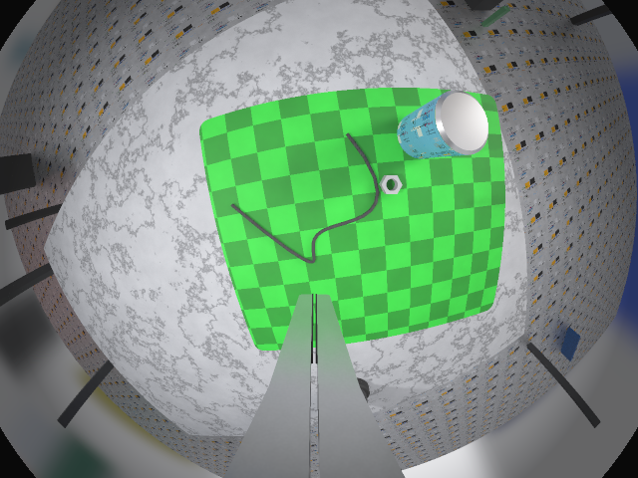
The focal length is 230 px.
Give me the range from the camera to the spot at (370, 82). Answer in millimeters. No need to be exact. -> 263
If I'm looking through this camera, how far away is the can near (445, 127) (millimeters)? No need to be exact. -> 169
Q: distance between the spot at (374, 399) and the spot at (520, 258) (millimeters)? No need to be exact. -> 445
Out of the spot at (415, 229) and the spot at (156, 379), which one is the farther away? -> spot at (156, 379)
